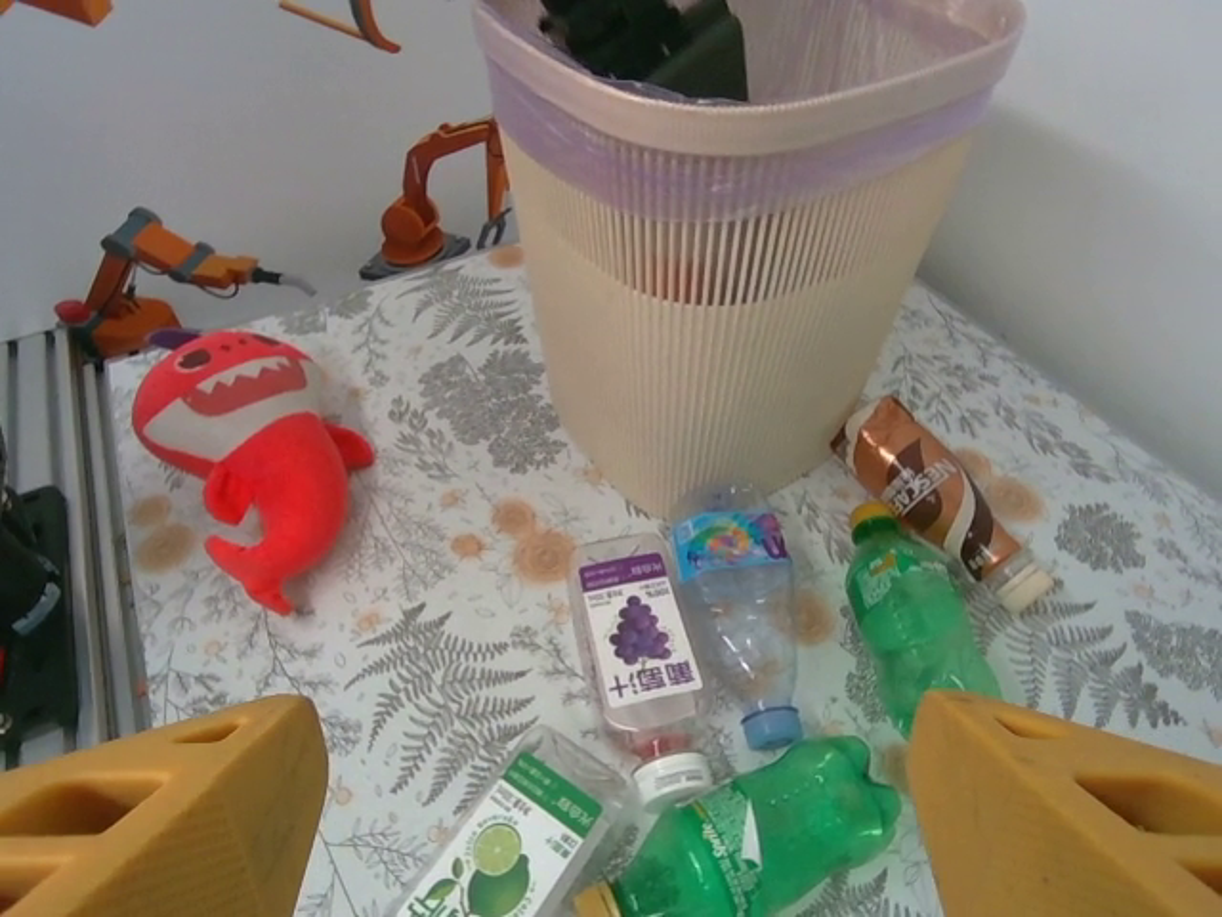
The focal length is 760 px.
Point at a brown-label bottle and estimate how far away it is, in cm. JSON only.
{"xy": [927, 497], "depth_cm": 48.9}
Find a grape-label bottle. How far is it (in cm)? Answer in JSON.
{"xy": [640, 660], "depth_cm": 42.1}
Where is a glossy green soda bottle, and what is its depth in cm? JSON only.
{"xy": [917, 612], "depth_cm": 42.0}
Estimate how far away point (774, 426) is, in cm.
47.5
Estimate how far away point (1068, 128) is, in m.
0.599
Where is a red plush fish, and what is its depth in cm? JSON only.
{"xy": [258, 449], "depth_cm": 49.2}
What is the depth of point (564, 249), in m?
0.423
